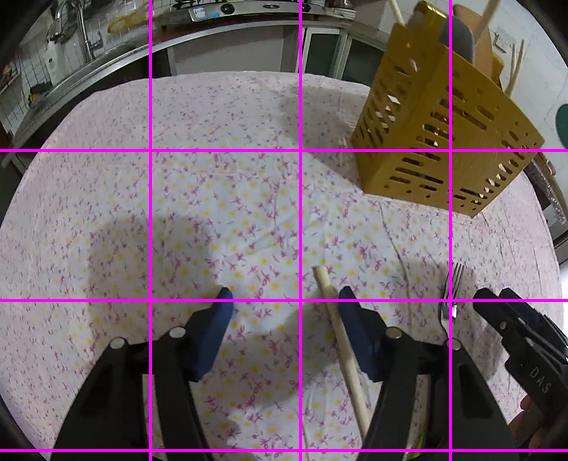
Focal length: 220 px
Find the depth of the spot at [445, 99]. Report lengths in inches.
Approximately 3.2 inches.
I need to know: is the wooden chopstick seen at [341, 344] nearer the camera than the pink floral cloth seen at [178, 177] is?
Yes.
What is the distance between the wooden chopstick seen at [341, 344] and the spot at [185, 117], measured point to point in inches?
Approximately 9.4 inches.
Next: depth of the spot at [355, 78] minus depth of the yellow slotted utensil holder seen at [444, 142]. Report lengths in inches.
Approximately 34.3 inches.
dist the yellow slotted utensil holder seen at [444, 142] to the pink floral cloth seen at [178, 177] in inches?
Approximately 7.7 inches.
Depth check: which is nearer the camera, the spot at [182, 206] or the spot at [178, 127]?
The spot at [182, 206].
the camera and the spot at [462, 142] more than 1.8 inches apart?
Yes.
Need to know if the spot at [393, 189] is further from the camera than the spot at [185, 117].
No.
